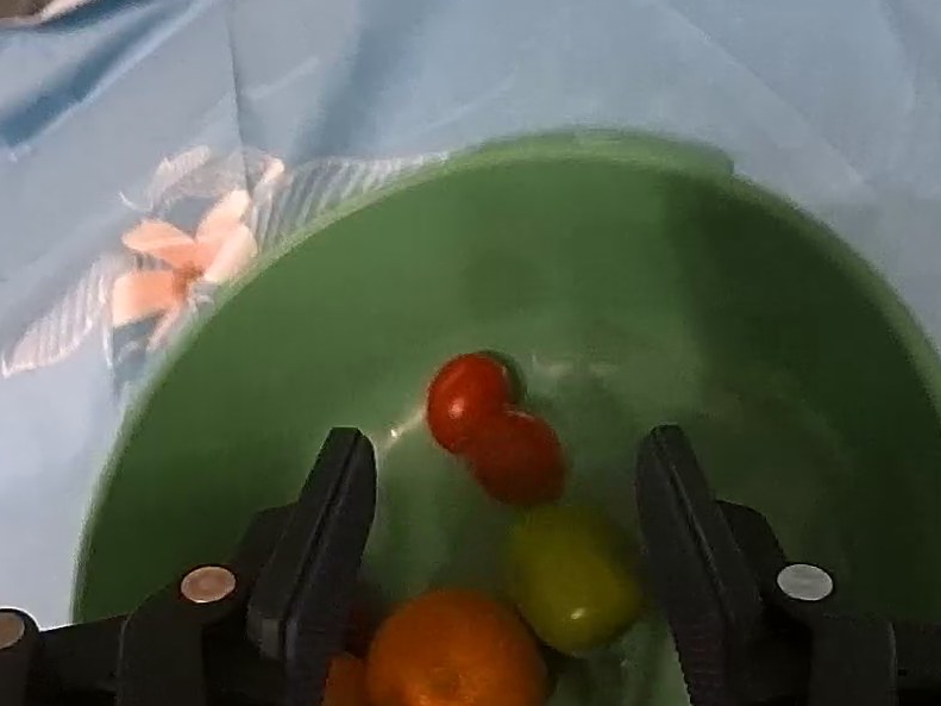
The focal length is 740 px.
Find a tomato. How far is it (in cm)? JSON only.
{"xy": [471, 387], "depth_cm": 21.0}
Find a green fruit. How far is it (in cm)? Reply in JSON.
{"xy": [571, 570], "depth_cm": 16.0}
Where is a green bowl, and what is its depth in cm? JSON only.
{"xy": [644, 285], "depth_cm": 19.0}
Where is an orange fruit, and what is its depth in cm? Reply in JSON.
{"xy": [452, 672], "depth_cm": 14.5}
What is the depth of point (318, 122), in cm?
32.8
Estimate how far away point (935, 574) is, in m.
0.11
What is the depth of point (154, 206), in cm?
35.4
